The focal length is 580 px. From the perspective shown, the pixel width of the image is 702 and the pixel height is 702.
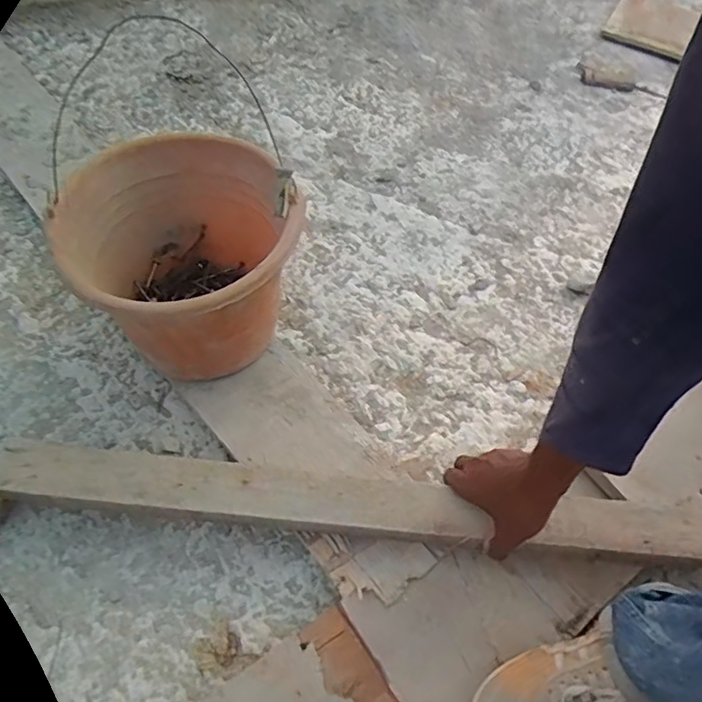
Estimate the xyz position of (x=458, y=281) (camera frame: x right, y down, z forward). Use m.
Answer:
(0.171, -0.109, 0.924)

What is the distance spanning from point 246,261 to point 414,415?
0.306 metres

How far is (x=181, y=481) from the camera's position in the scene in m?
0.586

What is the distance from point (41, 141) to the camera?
82.2cm

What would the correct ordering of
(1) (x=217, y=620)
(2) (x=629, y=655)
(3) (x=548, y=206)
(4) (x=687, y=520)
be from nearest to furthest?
1. (2) (x=629, y=655)
2. (1) (x=217, y=620)
3. (4) (x=687, y=520)
4. (3) (x=548, y=206)

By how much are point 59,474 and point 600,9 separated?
190.5 centimetres

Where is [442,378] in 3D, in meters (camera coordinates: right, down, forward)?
(0.126, 0.037, 0.801)

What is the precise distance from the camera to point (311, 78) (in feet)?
3.998

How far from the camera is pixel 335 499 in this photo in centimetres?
60.0

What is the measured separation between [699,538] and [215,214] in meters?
0.675

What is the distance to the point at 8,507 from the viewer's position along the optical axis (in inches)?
23.28

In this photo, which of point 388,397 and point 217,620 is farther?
point 388,397

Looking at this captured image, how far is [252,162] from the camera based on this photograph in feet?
2.329

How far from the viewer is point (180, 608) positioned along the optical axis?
0.582m

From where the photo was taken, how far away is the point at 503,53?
1464 millimetres

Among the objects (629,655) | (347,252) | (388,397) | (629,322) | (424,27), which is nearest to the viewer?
(629,322)

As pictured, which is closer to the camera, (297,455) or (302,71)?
(297,455)

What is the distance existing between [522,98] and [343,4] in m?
0.550

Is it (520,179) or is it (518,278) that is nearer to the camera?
(518,278)

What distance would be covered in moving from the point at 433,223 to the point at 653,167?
2.285 ft

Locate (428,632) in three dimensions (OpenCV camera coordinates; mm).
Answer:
(77, 281, 583)

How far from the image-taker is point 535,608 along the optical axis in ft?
2.035

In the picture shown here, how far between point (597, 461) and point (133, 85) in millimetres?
920
